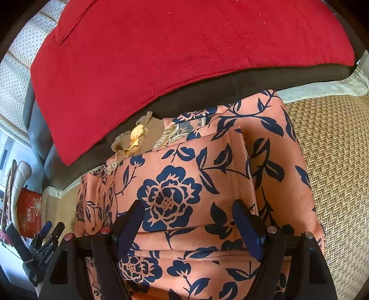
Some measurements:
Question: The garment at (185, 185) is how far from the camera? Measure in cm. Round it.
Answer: 14

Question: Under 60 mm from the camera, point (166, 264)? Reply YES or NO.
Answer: NO

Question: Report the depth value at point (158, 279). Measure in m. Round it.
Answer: 0.11

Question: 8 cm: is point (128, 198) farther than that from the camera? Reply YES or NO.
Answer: YES

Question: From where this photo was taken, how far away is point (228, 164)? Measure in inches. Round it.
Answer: 5

